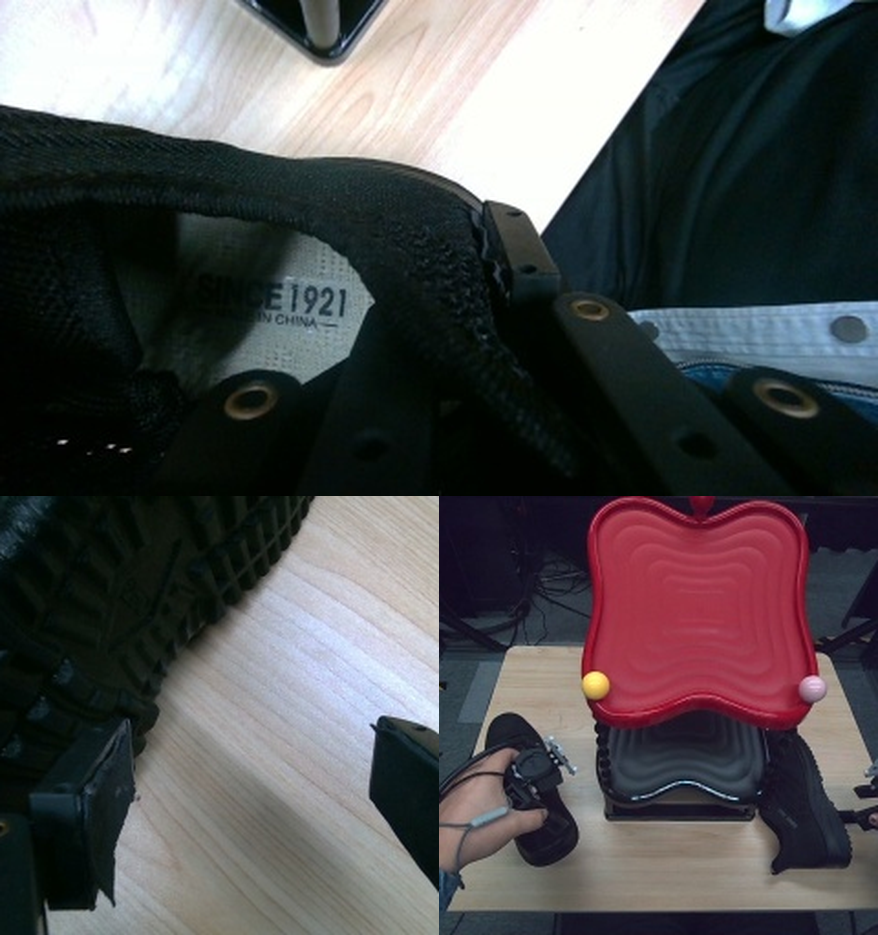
Need to know if pixel <589, 162> is further from the camera than pixel <748, 100>. Answer yes or no. -> No.
Of the two, pixel <444, 158> and pixel <510, 321>, which is closest to the camera? -> pixel <510, 321>
How far off is pixel <510, 321> from pixel <698, 325> in mm? -> 274
Looking at this photo, what's the depth of pixel <661, 221> in mm? -> 332
i need the depth for pixel <698, 325>
Measure in mm. -> 304
Looking at this photo, what's the depth of pixel <741, 100> in mm? -> 321
